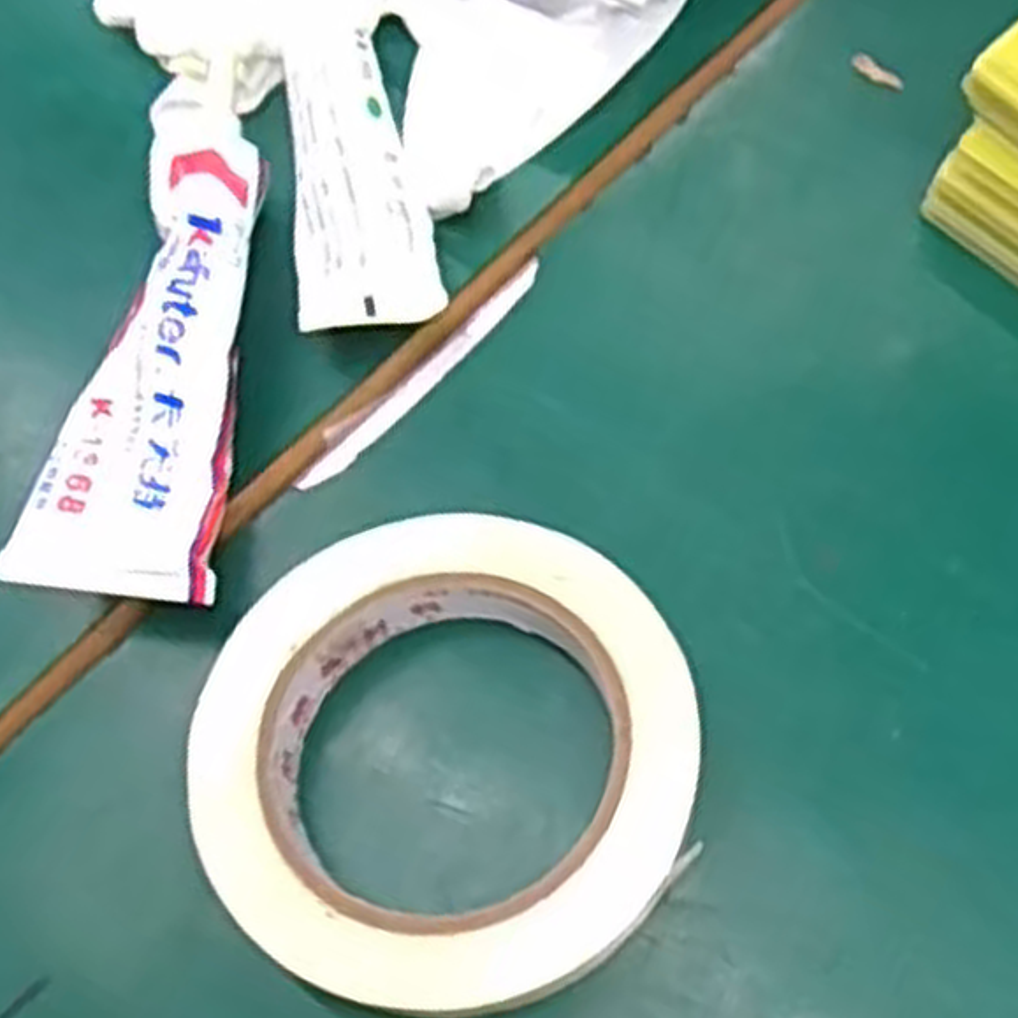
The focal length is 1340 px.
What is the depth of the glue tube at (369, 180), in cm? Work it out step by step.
Edge pixels: (355, 26), (373, 327)
True size ≈ 8.6 cm
Apparent size = √((373 - 355)² + (327 - 26)²) = 302 px
Distance from the camera = focal length × true size / apparent size = 1340 × 8.6 / 302 = 38.2 cm
